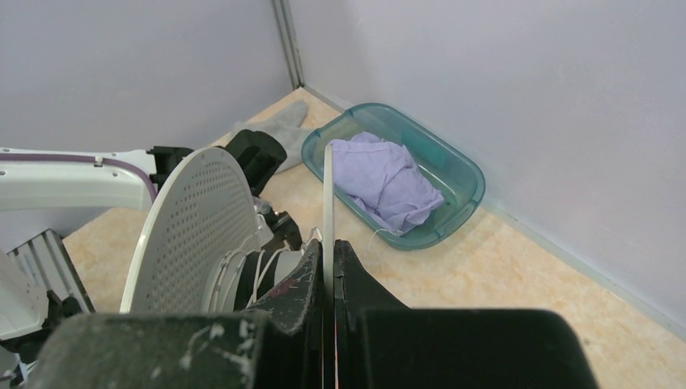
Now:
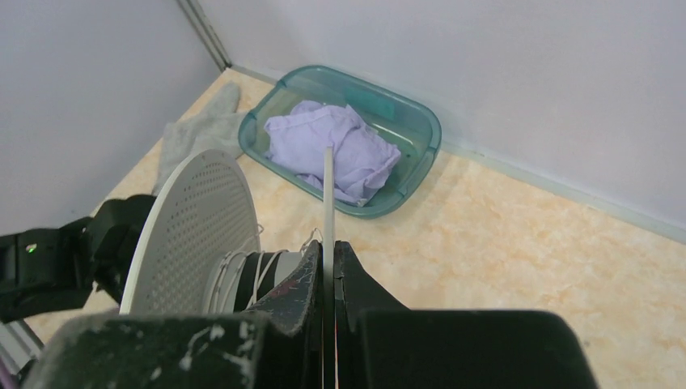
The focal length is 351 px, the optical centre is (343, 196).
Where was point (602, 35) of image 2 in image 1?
[650, 140]
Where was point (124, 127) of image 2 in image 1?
[200, 116]
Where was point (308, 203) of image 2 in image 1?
[349, 222]
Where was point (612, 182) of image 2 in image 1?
[634, 273]
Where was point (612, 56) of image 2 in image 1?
[656, 160]
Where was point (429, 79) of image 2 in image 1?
[484, 141]
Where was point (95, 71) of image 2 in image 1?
[194, 64]
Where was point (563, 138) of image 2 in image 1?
[596, 221]
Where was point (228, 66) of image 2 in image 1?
[301, 86]
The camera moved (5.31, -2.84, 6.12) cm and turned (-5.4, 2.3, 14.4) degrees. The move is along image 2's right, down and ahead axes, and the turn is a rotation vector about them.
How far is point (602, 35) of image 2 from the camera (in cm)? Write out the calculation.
Same point in image 1: (650, 140)
Lens distortion: small
With the camera's turn undone = (650, 140) rotated by (5.4, -2.3, -14.4) degrees = (607, 35)
Parallax in x = 607 - 602 = 5 px, too small to triangulate
Depth ~ 39.8 cm
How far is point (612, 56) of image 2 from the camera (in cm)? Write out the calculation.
Same point in image 1: (656, 160)
Lens distortion: small
With the camera's turn undone = (656, 160) rotated by (5.4, -2.3, -14.4) degrees = (616, 53)
Parallax in x = 616 - 612 = 4 px, too small to triangulate
Depth ~ 40.9 cm
